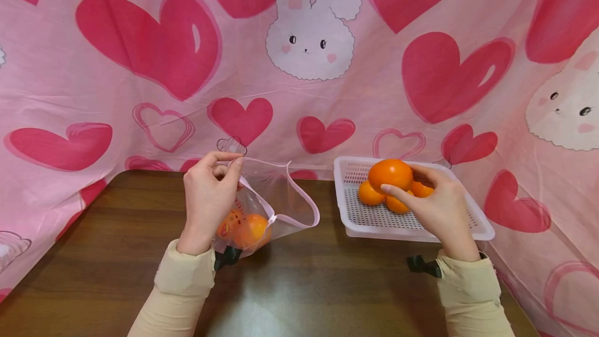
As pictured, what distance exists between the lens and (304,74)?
1.574 feet

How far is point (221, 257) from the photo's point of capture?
333 mm

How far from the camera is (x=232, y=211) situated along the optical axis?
1.406 feet

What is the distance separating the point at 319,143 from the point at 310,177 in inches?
5.36

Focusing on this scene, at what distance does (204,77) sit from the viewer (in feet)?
1.546

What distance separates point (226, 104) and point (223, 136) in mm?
104

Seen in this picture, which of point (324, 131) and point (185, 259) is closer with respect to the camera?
point (185, 259)

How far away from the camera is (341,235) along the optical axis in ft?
1.902

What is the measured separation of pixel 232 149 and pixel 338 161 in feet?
0.977

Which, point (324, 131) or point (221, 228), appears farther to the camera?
point (324, 131)

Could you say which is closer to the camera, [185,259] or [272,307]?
[185,259]

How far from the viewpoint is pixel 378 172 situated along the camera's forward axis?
1.359 feet

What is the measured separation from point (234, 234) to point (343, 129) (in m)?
0.381

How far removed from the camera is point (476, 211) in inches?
21.37

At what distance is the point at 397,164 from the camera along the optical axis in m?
0.408

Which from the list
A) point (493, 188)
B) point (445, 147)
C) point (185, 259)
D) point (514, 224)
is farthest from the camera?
point (445, 147)

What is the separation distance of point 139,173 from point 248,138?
0.386m

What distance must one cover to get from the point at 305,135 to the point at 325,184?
212 mm

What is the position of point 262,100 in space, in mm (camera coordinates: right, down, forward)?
(-89, -180, 540)

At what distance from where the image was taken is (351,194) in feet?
2.212

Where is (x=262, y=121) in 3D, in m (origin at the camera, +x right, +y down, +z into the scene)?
(-0.093, -0.133, 0.571)

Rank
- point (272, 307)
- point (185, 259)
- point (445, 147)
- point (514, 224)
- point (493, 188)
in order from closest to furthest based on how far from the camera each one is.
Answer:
1. point (185, 259)
2. point (272, 307)
3. point (514, 224)
4. point (493, 188)
5. point (445, 147)

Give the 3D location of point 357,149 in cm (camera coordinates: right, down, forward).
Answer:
(16.5, -6.1, 64.1)
